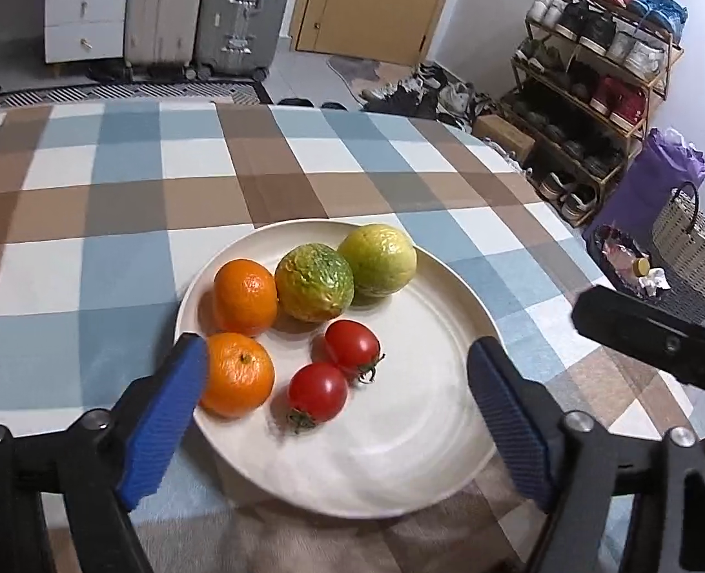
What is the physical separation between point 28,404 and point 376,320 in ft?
0.73

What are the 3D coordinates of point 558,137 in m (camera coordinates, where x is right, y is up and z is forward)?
(0.854, 0.582, 1.390)

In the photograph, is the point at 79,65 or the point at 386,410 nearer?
the point at 386,410

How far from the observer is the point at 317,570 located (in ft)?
0.51

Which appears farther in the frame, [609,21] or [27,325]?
[609,21]

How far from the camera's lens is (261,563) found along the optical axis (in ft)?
0.49

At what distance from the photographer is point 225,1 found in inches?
45.93

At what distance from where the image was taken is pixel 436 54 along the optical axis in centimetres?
226.2

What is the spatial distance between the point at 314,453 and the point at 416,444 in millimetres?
59

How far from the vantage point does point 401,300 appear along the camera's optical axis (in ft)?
0.92

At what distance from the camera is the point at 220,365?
0.17 meters

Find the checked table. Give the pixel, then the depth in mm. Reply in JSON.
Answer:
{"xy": [44, 214], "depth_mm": 234}

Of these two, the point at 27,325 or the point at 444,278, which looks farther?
the point at 444,278

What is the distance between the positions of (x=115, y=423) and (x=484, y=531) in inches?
7.97

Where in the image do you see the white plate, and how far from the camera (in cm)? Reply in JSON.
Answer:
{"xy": [439, 344], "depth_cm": 26.5}

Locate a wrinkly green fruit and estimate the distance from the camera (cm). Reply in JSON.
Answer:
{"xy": [314, 283], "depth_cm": 21.5}

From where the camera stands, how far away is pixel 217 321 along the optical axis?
204mm

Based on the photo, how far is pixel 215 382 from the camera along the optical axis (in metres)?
0.17

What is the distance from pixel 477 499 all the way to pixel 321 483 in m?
0.09

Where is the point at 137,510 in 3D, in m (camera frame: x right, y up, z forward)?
(-0.099, -0.111, 0.148)
